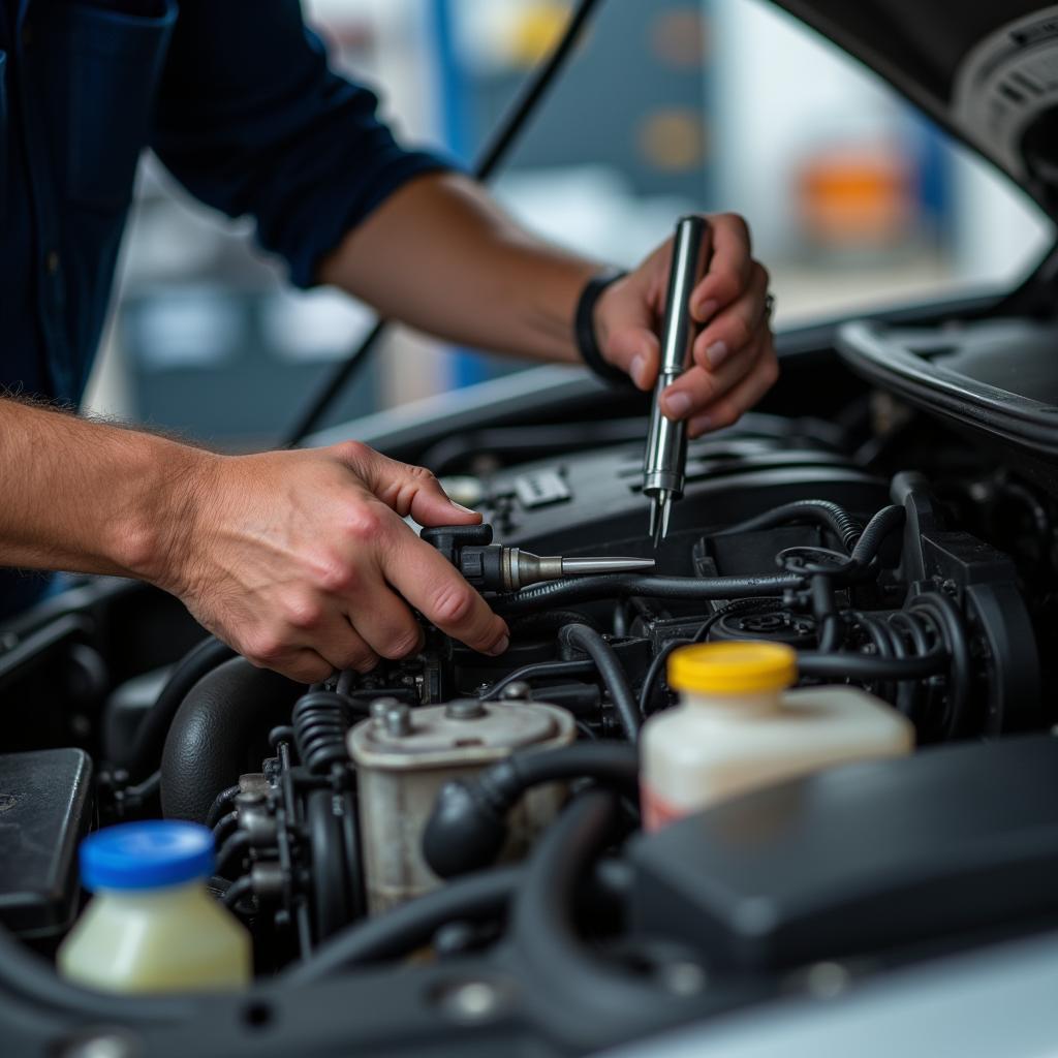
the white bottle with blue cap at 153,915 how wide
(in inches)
3.0
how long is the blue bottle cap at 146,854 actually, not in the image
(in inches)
2.1
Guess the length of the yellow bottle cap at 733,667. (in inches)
2.1
